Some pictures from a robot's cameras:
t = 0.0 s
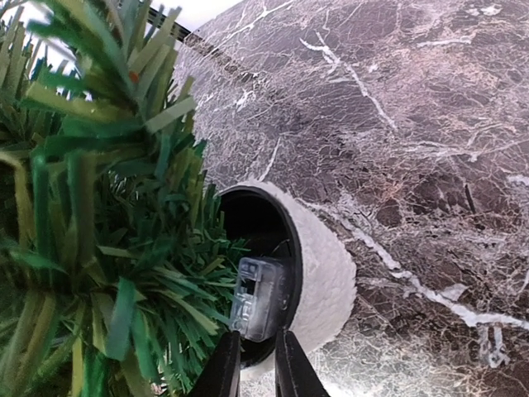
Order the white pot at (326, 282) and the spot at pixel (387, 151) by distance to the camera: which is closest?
The white pot at (326, 282)
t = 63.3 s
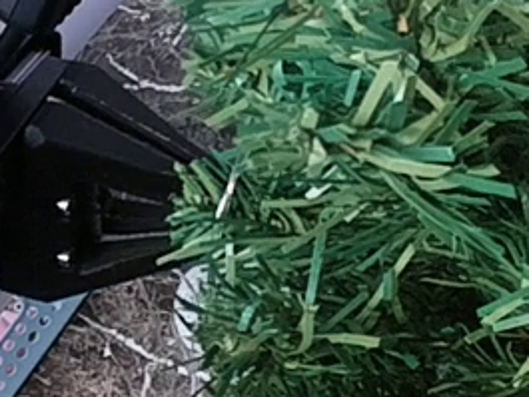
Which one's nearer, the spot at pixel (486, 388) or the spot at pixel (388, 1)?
The spot at pixel (388, 1)
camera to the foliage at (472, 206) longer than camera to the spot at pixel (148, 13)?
No
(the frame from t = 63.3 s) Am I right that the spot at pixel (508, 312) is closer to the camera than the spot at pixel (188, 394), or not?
Yes
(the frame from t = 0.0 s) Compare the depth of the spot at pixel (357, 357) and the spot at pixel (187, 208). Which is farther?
The spot at pixel (357, 357)
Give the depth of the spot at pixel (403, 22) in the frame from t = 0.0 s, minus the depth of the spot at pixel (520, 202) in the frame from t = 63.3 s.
0.078 m
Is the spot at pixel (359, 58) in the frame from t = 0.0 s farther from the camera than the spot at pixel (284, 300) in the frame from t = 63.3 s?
Yes
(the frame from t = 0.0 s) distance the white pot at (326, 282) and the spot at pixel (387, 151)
0.096 m
